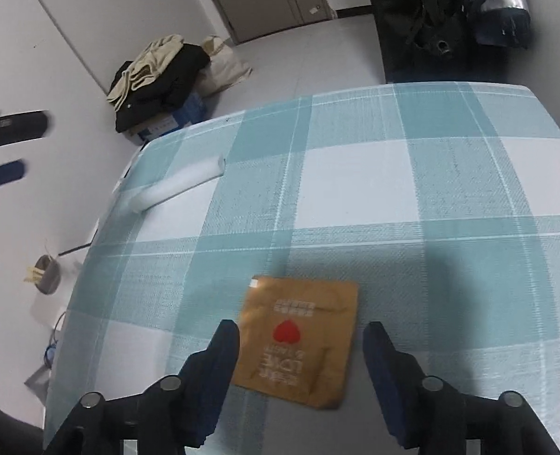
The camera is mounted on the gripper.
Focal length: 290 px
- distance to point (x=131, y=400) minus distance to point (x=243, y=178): -146 millimeters
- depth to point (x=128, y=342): 167 millimeters
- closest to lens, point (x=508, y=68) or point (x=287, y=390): Point (x=287, y=390)
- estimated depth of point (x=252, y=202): 195 millimeters
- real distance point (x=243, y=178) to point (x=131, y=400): 171 millimeters
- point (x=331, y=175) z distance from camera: 182 millimeters
